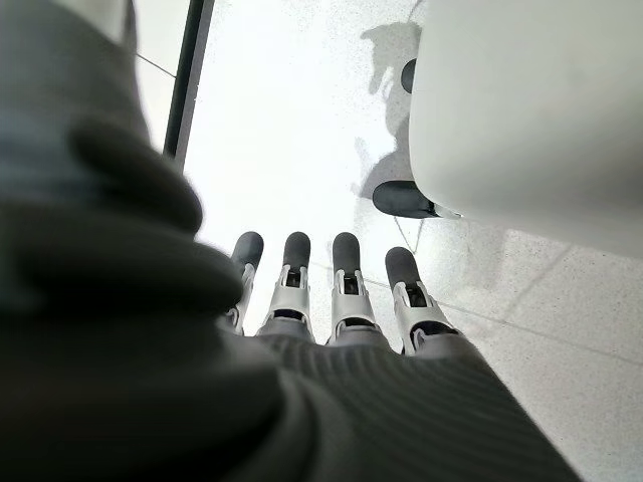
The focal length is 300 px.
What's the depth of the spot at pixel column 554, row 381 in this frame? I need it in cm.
Roughly 46.7 cm
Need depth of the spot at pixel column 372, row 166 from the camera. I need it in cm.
Roughly 55.4 cm
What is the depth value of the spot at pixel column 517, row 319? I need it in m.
Roughly 0.480 m
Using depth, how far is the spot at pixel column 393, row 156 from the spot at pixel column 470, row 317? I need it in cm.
Roughly 31.0 cm
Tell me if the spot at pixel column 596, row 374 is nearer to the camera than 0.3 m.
No
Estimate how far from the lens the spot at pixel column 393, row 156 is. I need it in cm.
Roughly 54.1 cm
